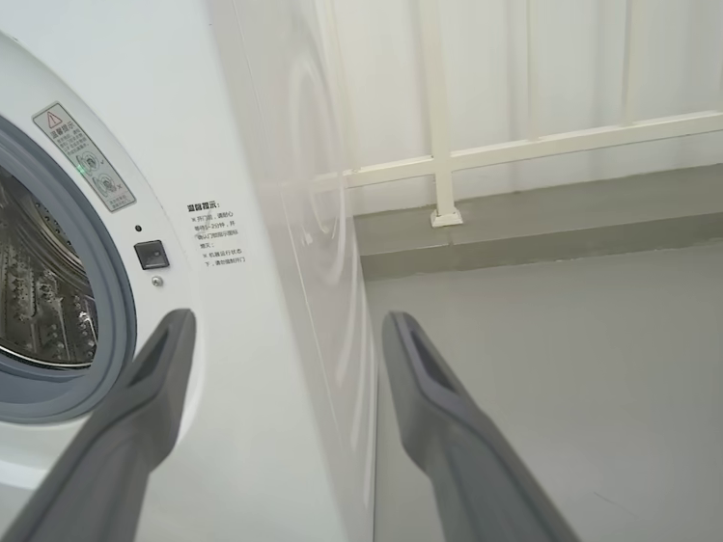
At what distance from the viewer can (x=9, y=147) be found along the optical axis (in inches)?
11.14

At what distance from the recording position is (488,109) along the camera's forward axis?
3.593ft

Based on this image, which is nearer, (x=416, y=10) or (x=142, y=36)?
(x=142, y=36)

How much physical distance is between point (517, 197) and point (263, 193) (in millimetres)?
1078

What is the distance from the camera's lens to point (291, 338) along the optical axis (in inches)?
13.18

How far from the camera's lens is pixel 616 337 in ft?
2.904

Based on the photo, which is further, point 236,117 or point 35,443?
point 35,443

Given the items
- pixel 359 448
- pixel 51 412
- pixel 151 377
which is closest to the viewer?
pixel 151 377

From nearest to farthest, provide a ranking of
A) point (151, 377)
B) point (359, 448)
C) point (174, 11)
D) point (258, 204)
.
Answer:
point (151, 377)
point (174, 11)
point (258, 204)
point (359, 448)

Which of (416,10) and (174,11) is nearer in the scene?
(174,11)

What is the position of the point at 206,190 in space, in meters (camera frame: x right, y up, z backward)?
(-0.096, 0.049, -0.280)

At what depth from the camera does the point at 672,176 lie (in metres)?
1.235

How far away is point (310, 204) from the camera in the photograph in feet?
1.384

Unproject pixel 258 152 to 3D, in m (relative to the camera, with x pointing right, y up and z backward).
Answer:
(-0.064, 0.073, -0.284)

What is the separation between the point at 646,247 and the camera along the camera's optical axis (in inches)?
44.62

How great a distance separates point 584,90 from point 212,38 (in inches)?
40.35

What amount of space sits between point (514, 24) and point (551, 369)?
0.682m

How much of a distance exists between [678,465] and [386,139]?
0.783 m

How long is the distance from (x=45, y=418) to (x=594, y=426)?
0.699m

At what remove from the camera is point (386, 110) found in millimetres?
1082

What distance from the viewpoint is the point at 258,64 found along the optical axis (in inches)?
11.68

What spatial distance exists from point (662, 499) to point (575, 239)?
0.616 metres

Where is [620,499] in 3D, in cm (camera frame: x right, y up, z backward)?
(30.2, -27.1, -63.1)
